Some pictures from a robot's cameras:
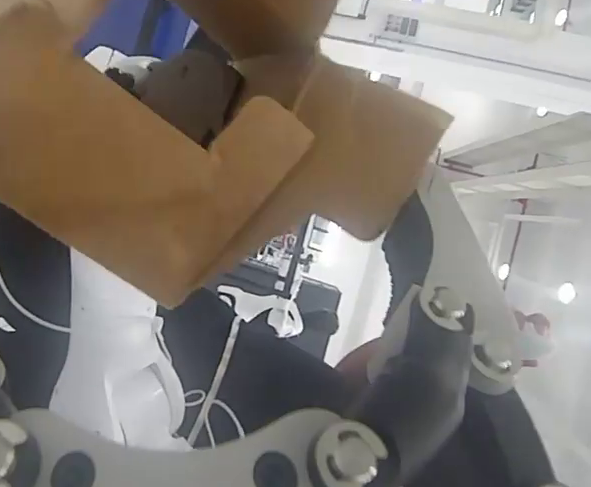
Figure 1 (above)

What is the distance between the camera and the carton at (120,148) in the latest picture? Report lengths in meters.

The photo places the carton at (120,148) in the latest picture at a depth of 0.1 meters.

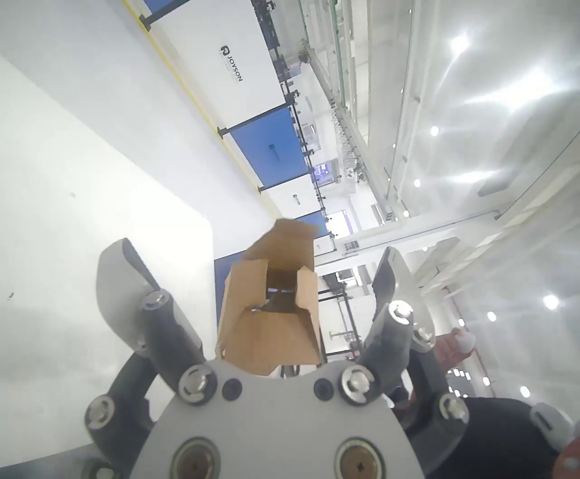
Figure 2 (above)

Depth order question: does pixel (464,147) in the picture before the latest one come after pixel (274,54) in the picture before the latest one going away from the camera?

yes

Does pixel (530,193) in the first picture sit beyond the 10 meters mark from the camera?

no

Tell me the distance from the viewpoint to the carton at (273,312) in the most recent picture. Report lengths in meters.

In camera coordinates, the carton at (273,312) in the most recent picture has a depth of 0.2 meters.

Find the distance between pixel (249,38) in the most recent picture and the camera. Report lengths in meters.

The camera is separated from pixel (249,38) in the most recent picture by 2.3 meters.

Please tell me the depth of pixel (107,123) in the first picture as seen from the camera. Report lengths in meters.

Pixel (107,123) in the first picture has a depth from the camera of 0.1 meters.

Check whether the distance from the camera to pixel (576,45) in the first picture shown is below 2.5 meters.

no

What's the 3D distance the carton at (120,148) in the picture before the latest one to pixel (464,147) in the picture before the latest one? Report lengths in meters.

Measured point to point, the carton at (120,148) in the picture before the latest one and pixel (464,147) in the picture before the latest one are 8.5 meters apart.

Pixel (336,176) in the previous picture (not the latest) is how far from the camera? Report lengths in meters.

From the lens, pixel (336,176) in the previous picture (not the latest) is about 0.1 meters away.

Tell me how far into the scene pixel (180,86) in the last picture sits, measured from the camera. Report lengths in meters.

The depth of pixel (180,86) in the last picture is 2.5 meters.

